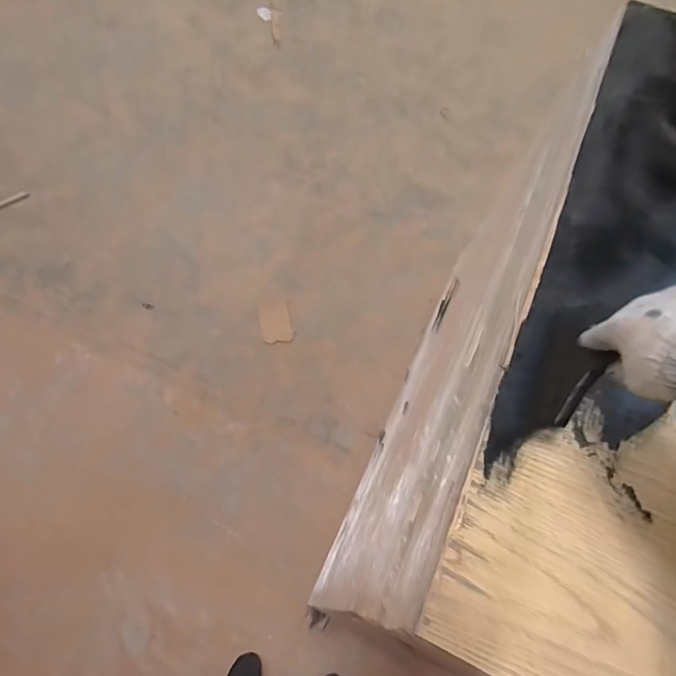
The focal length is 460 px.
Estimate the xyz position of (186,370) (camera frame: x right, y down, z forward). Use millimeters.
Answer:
(-525, 111, 1548)

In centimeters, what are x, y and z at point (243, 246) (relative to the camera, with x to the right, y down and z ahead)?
(-36.9, -34.7, 176.8)

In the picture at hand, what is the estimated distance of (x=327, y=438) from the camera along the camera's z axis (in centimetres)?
146.9

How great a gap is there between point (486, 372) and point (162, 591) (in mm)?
1168

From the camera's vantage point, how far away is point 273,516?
1.366 metres

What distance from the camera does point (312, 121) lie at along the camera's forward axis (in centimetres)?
205.5

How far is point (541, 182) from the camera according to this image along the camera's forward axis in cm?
82.5

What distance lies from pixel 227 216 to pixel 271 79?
0.711 m

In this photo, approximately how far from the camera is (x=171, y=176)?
1857mm

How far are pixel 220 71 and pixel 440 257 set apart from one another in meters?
1.317

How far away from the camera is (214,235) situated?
177.9 centimetres

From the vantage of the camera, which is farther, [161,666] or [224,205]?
[224,205]

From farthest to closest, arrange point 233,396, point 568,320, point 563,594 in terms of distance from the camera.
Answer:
point 233,396 → point 568,320 → point 563,594

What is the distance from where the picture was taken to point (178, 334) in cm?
159.8

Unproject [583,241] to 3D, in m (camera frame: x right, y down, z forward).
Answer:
(0.339, -0.132, 0.681)

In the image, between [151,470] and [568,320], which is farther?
[151,470]

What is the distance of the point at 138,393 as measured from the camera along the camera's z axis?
4.924 feet

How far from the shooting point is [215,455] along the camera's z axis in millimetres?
1434

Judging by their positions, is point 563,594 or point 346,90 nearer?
point 563,594

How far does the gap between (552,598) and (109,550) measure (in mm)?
1308

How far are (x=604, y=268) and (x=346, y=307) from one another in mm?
1100

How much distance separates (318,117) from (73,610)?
2031 mm

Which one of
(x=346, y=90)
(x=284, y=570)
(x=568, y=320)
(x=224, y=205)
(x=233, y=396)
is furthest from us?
(x=346, y=90)
